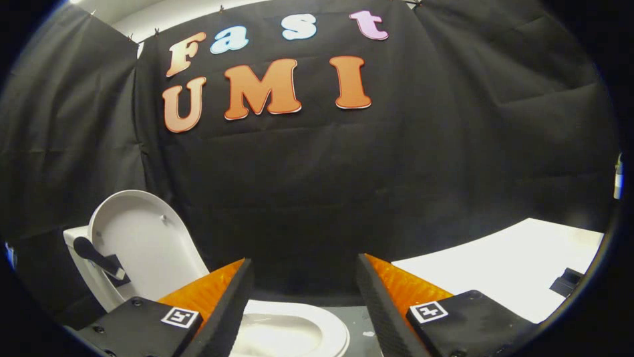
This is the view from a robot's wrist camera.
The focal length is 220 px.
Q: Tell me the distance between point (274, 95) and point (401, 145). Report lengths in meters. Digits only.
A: 0.778
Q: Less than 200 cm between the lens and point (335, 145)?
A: Yes
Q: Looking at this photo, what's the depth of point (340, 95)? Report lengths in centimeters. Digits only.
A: 110.2
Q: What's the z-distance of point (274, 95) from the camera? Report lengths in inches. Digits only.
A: 43.9
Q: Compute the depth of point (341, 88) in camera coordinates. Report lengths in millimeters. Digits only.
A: 1099
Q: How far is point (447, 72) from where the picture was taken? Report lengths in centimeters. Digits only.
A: 102.8
